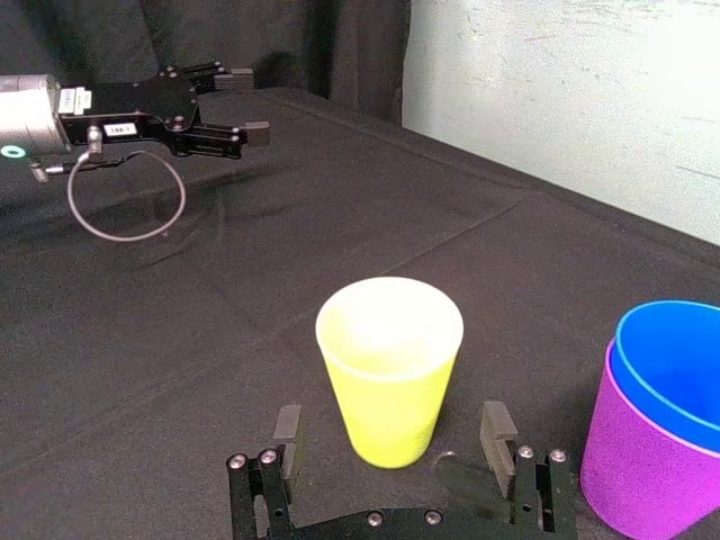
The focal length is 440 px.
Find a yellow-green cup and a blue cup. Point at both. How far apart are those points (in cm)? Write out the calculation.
Yellow-green cup: at (390, 365), depth ~ 23.6 cm
Blue cup: at (674, 362), depth ~ 19.4 cm
Gap in the image plane ~ 12.3 cm
Depth gap = 23.6 - 19.4 = 4.2 cm
Straight-line distance = sqrt(gap in the image plane**2 + depth gap**2) = sqrt(12.3**2 + 4.2**2) = 13.0 cm
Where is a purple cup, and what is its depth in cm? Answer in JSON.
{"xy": [639, 475], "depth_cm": 16.6}
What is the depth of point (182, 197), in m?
0.37
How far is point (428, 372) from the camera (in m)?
0.17
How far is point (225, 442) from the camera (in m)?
0.24
